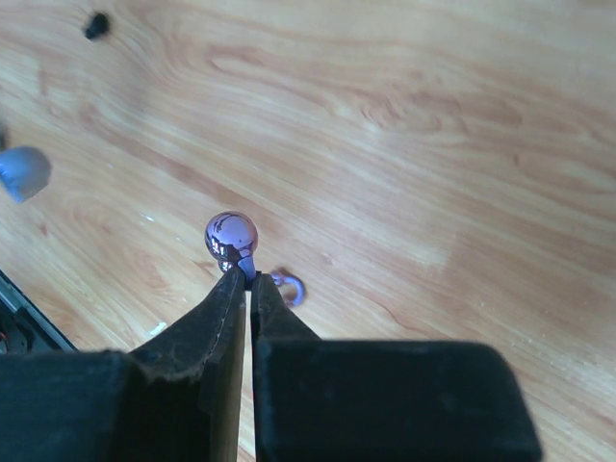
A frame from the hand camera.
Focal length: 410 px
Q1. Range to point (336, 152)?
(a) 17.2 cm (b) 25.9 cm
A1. b

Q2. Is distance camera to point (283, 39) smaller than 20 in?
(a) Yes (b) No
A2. a

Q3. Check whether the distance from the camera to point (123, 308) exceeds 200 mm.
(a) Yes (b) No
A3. a

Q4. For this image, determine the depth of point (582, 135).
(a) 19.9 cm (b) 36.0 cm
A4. a

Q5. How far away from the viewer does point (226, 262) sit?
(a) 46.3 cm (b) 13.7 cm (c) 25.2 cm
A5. b

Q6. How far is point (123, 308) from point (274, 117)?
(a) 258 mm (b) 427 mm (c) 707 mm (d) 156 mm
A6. a

